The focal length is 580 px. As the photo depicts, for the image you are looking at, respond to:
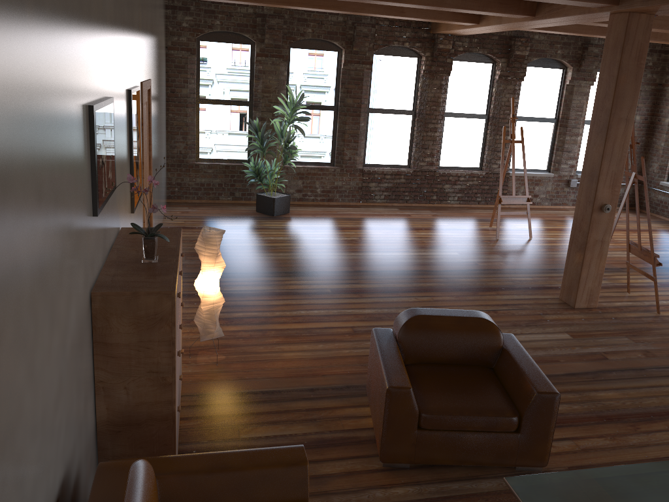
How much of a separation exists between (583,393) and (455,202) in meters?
6.69

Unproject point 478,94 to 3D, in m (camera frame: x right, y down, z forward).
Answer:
(2.68, -2.42, 10.78)

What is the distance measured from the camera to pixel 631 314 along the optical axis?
631cm

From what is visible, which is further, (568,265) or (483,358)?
(568,265)

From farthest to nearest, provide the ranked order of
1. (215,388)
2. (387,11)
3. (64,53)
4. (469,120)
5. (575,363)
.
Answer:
(469,120), (387,11), (575,363), (215,388), (64,53)

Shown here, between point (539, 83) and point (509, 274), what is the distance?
5.18 meters

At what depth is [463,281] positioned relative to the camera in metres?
6.97

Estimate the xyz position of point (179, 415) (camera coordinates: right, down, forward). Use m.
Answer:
(-1.04, 1.29, 3.90)

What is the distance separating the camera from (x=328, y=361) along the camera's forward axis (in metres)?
4.82

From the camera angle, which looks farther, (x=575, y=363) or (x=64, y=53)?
(x=575, y=363)

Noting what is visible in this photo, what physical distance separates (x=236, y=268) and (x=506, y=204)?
6.41 m

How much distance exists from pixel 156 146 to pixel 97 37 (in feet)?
14.5

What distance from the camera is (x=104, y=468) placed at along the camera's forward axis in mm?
2323

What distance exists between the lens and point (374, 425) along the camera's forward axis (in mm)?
3819

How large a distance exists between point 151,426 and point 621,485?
2.36 meters

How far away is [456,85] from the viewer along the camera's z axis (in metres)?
10.6

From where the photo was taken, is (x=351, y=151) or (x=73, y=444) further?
(x=351, y=151)

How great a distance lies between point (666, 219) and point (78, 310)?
37.6ft

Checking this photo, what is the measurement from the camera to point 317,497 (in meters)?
3.28

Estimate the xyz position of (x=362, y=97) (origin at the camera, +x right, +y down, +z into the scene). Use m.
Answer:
(0.49, -2.21, 10.12)

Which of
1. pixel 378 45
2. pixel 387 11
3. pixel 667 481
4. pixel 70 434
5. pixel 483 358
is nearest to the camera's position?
pixel 70 434

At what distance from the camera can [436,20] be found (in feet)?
26.8

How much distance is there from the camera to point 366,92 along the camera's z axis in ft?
33.3
